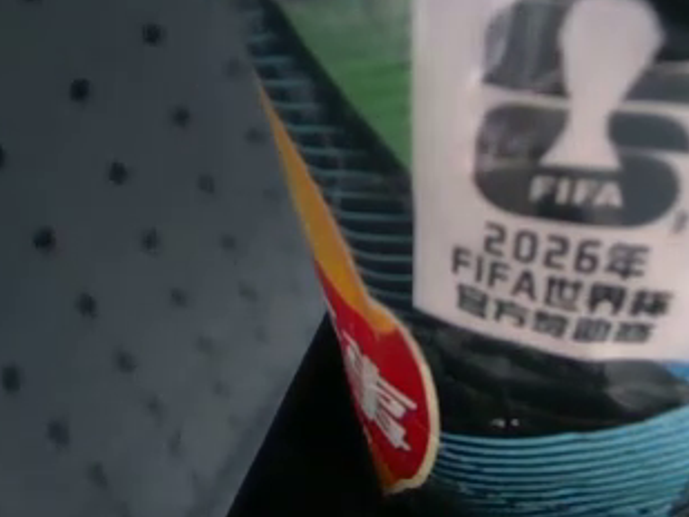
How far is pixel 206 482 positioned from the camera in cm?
25.5

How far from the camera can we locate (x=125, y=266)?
19.7 cm

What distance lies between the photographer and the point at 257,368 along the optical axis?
0.268 m

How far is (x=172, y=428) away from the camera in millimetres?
232

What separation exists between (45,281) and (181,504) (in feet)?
0.342

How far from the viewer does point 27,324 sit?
0.174 metres

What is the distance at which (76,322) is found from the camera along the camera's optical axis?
0.613 ft

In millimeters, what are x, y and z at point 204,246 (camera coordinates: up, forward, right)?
(3, 225, -40)

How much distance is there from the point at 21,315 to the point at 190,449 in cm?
8.8

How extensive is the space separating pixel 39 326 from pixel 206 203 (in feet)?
0.198

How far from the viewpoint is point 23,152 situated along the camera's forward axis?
0.161 metres

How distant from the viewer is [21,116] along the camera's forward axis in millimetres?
158

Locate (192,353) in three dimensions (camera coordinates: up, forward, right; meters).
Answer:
(-0.029, 0.232, -0.045)

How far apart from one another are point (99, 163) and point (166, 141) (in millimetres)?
23

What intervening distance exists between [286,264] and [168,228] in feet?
0.222

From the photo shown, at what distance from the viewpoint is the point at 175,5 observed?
0.191 meters

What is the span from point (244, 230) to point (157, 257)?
0.040 meters

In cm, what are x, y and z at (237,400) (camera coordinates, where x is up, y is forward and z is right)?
(-4.9, 26.1, -3.6)
